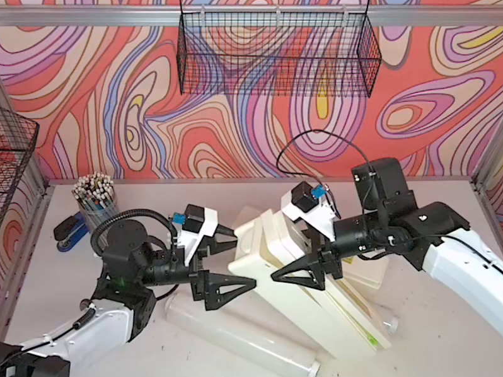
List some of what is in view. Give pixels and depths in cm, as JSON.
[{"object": "blue stapler", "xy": [70, 229], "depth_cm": 107.3}, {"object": "pencil cup", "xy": [94, 194], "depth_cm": 95.0}]
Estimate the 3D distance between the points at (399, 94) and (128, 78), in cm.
62.8
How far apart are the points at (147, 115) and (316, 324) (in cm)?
65.0
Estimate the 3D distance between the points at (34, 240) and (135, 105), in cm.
40.9
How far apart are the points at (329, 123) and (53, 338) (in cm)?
84.4
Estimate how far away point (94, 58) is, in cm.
100.1
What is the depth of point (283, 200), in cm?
66.0
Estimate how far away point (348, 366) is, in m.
0.913
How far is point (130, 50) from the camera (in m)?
0.989
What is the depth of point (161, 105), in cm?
109.6
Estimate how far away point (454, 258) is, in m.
0.534
